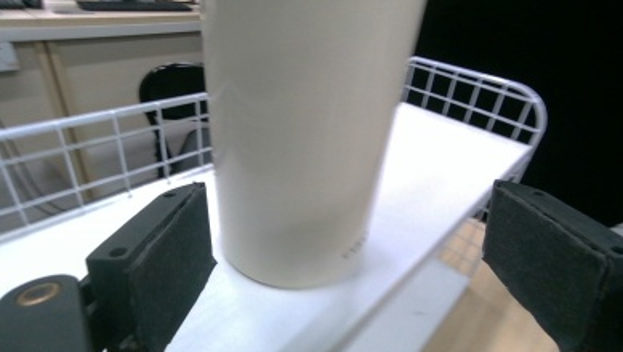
Input: What's nearer the camera in this picture, point <157, 92> or point <433, 144>?
Output: Point <433, 144>
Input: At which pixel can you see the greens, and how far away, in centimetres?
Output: Not in view
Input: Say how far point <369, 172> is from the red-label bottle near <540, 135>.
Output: Not found
Input: Distance of point <457, 124> relative to point <172, 84>?
Output: 61.3 centimeters
